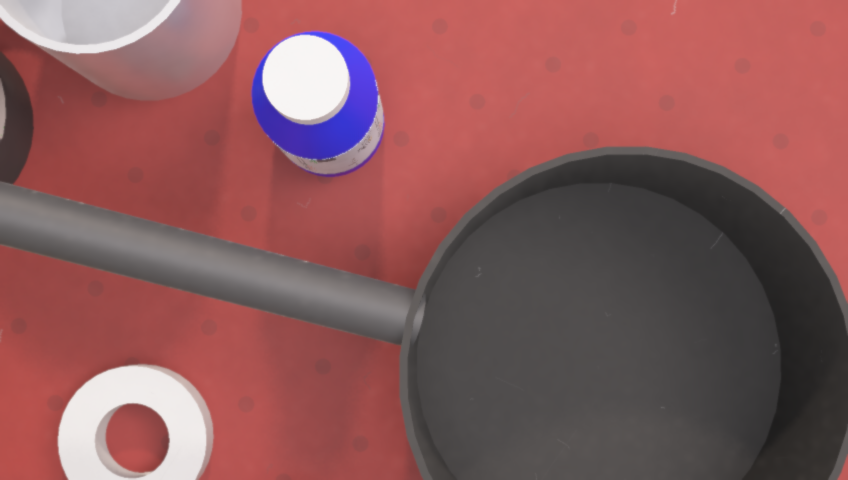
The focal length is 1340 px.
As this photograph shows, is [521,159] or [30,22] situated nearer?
[30,22]

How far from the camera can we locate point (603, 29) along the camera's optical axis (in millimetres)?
597

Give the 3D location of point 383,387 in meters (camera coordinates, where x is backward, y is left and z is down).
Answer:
(-0.589, 0.018, 0.065)

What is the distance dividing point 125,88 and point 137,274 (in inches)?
4.38

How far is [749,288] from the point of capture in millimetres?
587

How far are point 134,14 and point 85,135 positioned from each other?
58 mm

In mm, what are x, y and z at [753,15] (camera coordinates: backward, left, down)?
(-597, -146, -100)

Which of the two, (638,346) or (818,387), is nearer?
(818,387)

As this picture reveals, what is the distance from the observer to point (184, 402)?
0.571 m

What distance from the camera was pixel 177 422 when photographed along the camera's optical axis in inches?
22.45

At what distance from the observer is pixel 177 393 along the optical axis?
571 mm

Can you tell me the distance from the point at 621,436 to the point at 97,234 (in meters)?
0.244

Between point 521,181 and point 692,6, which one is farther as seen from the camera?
point 692,6

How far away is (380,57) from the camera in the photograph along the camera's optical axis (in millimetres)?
596

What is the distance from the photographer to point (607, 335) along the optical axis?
58.6 centimetres

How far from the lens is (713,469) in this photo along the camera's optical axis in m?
0.583

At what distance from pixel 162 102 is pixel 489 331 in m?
0.176
